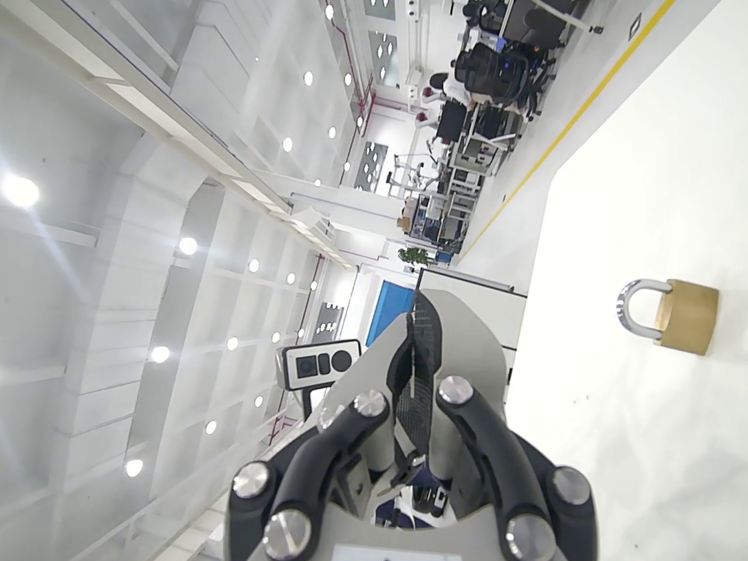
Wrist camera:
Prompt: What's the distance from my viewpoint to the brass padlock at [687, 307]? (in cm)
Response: About 19.5 cm.

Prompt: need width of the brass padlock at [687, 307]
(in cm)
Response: About 4.1 cm.

